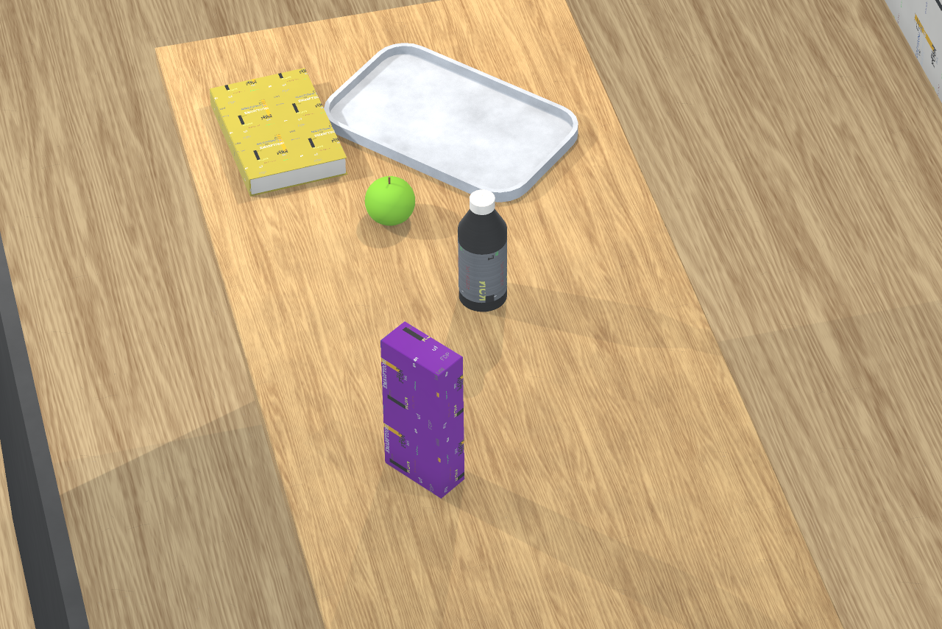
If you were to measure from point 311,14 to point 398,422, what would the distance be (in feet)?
6.92

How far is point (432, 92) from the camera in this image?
421.5cm

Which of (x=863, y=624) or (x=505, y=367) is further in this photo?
(x=863, y=624)

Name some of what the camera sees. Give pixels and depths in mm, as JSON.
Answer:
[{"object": "bottle", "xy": [482, 255], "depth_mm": 3861}, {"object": "box", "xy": [423, 409], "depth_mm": 3628}]

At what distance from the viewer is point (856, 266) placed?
5.21 metres

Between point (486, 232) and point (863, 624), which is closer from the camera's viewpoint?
point (486, 232)

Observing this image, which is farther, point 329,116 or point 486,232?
point 329,116

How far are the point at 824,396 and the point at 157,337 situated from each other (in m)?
1.04

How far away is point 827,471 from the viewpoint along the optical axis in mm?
4889

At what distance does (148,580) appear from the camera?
4.74 metres

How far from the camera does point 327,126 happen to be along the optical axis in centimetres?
413.0

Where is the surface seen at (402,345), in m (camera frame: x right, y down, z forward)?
(-0.076, 0.034, 3.605)

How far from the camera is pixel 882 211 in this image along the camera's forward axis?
5.30m

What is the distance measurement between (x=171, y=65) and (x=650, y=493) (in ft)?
3.16

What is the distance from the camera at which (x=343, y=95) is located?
13.800ft

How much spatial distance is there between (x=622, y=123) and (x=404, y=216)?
1.50 m

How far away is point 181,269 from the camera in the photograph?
17.121 ft

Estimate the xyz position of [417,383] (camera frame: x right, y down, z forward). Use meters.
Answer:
(-0.059, 0.076, 3.607)
